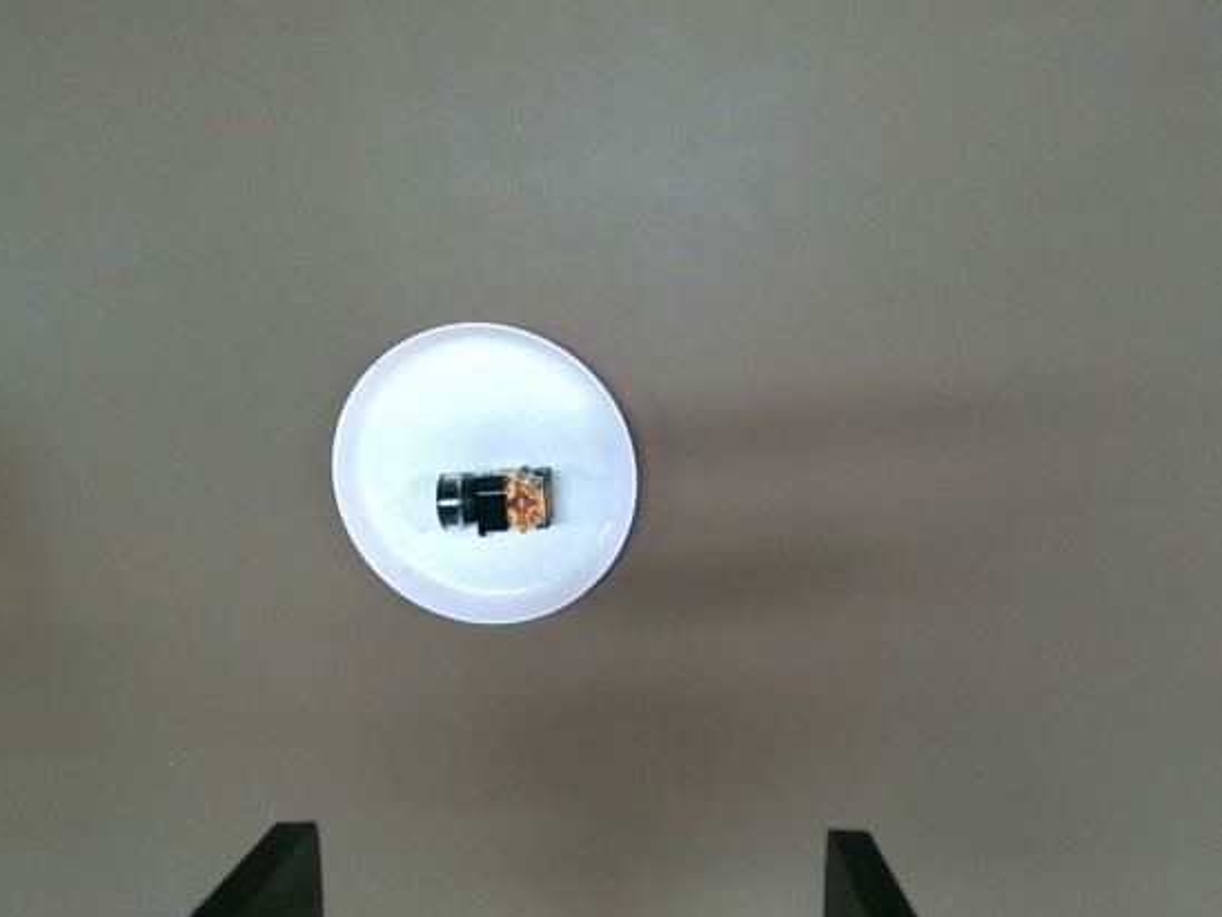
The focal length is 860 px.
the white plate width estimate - 7 inches
